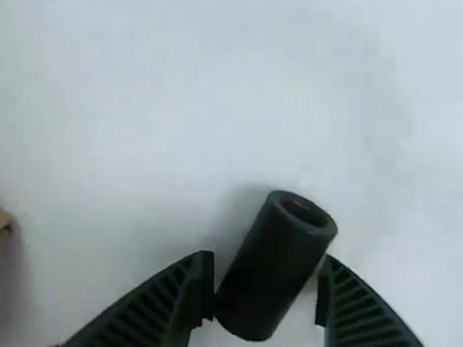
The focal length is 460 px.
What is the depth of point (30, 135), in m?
0.112
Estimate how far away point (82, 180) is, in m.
0.116
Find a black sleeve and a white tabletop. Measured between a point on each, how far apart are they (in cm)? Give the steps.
Black sleeve: pixel (274, 266), depth ≈ 11.3 cm
White tabletop: pixel (397, 78), depth ≈ 10.3 cm
Offset across the image ≈ 5.0 cm
Depth offset = 11.3 − 10.3 = 1.0 cm
Straight-line distance = √(offset across the image² + depth offset²) = √(5.0² + 1.0²) = 5.1 cm
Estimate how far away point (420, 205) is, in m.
0.116
